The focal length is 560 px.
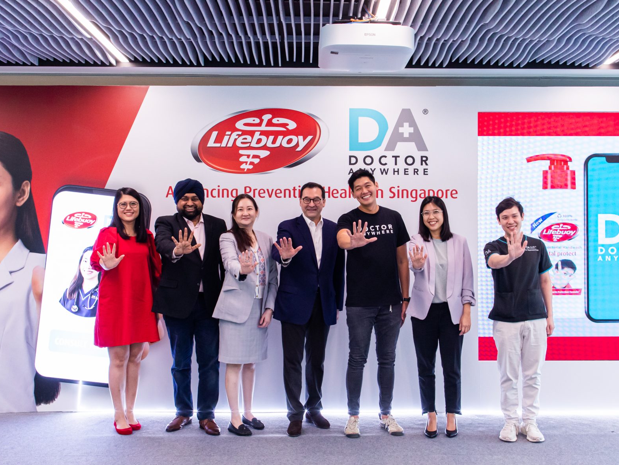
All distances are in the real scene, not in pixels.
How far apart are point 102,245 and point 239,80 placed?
1930mm

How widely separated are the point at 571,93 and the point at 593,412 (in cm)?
275

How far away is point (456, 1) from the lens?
374 centimetres

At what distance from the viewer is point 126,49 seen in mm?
4610

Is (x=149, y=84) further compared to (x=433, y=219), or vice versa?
(x=149, y=84)

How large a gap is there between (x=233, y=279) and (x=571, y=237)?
2.90 metres

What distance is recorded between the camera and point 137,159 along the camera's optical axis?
15.8 ft

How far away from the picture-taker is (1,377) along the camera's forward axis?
4.74 m

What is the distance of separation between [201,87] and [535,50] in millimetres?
2820

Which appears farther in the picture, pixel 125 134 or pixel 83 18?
pixel 125 134

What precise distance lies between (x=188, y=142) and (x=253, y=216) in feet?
3.70

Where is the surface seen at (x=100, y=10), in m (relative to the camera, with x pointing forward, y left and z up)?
(3.90, 1.44, 1.53)

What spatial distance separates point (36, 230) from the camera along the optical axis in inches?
192

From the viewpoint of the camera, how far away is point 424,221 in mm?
4153

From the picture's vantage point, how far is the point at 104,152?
4.84 m

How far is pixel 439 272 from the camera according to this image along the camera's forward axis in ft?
13.3

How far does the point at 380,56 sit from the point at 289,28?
2.78ft

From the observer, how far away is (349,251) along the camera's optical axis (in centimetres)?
411

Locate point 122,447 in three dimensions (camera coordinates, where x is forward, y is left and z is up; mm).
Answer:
(3944, 1304, -1497)

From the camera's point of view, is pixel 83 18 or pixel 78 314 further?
pixel 78 314

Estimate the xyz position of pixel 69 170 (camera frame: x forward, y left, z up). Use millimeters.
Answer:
(4856, 2059, 533)
